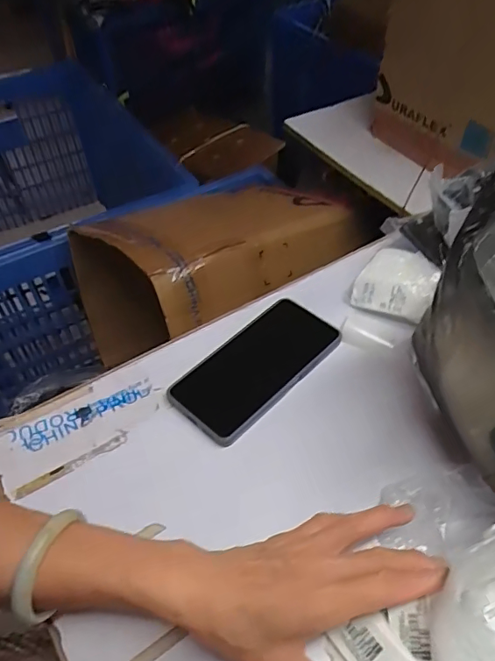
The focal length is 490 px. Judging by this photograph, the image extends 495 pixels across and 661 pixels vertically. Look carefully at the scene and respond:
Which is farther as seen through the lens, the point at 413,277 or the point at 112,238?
the point at 112,238

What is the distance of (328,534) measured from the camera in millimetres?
312

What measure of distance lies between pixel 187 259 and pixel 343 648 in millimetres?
553

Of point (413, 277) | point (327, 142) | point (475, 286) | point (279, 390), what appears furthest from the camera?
point (327, 142)

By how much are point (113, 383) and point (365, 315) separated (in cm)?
25.6

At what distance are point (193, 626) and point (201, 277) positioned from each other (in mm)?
542

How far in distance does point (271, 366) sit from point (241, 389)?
3.6 centimetres

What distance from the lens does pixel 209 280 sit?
0.76 meters

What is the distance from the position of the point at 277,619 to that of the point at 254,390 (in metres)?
0.20

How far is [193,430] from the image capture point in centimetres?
42.1

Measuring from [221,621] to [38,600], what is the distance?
109 mm

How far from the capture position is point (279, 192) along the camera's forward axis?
97.3 centimetres

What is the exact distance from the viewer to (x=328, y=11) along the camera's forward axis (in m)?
1.91

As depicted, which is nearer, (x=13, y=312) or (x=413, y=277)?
(x=413, y=277)

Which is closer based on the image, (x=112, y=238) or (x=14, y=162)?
(x=112, y=238)

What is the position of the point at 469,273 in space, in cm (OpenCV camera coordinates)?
(13.9, -3.4, 31.2)

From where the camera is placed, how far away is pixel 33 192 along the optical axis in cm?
169.5

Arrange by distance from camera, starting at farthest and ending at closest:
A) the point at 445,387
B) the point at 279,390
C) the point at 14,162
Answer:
1. the point at 14,162
2. the point at 279,390
3. the point at 445,387

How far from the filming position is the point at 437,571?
286 millimetres

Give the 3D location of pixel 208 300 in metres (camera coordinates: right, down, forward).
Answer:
(-0.060, -0.044, 0.775)

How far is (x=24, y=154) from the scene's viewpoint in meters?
1.58

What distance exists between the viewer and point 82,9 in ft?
5.45

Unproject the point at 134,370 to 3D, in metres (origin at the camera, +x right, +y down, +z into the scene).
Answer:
(-0.105, 0.038, 0.461)
